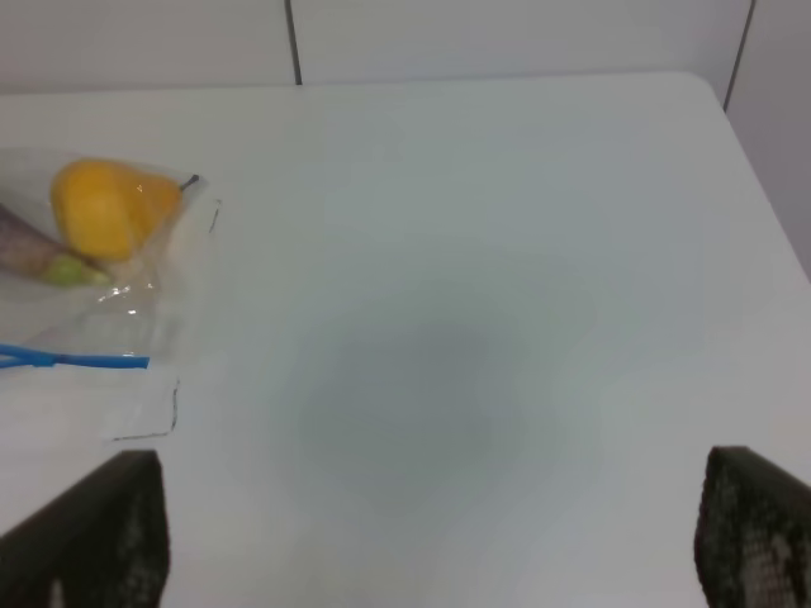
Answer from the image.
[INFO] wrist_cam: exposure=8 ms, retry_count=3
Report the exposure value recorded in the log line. 8 ms
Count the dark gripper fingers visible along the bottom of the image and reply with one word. Two
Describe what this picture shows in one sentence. A mostly empty white tabletop is seen between two dark, blurry gripper fingers, with a clear bag at the left edge holding a yellow-orange item and a dark purple one with a green end, and a thin blue strip beside it.
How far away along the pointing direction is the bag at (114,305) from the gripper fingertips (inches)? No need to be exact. Approx. 15 inches.
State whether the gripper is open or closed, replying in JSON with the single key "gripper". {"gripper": "open"}
